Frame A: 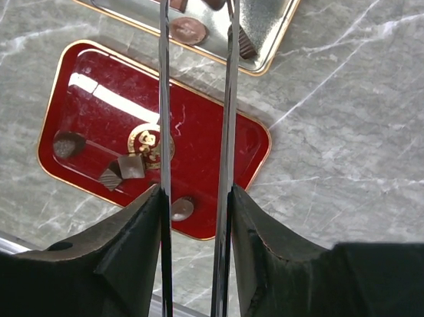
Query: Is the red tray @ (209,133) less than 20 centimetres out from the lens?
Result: No
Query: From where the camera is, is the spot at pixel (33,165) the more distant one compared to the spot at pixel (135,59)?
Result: Yes
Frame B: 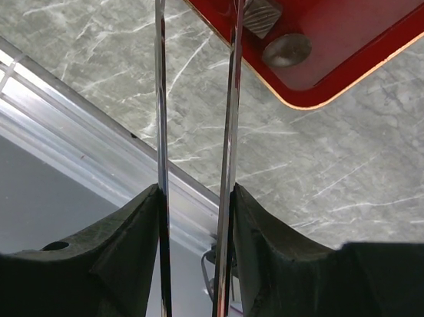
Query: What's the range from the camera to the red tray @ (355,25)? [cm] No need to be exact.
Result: About 23 centimetres
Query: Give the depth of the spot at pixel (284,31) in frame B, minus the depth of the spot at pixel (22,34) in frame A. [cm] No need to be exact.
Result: -8 centimetres
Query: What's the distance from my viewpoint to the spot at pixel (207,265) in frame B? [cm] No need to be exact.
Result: About 40 centimetres
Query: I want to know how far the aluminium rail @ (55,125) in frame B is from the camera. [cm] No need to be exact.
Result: About 30 centimetres
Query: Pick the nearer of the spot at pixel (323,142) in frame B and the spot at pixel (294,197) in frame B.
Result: The spot at pixel (323,142) in frame B
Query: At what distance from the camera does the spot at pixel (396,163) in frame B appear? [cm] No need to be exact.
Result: About 32 centimetres
